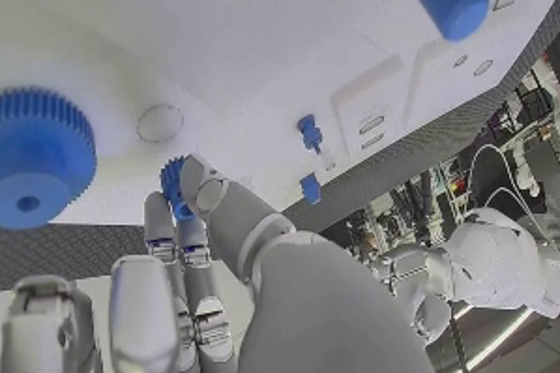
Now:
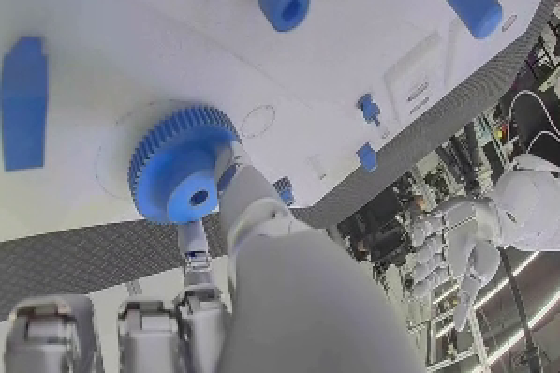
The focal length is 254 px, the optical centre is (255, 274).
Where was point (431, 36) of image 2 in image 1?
[391, 60]
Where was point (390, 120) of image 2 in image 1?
[338, 152]
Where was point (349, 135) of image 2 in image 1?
[287, 160]
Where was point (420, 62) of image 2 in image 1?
[376, 88]
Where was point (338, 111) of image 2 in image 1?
[272, 129]
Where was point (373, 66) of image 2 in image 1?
[316, 81]
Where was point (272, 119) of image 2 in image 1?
[179, 125]
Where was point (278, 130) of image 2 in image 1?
[189, 140]
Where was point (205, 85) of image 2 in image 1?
[75, 70]
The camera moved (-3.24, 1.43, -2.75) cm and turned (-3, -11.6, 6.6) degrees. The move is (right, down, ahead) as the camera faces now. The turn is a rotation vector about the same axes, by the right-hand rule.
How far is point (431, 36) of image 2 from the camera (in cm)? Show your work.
In image 1: (391, 60)
Lens distortion: too large to triangulate
Depth ≈ 12.9 cm
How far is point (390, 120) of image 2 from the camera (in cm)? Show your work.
In image 1: (338, 152)
Lens distortion: too large to triangulate
Depth ≈ 24.3 cm
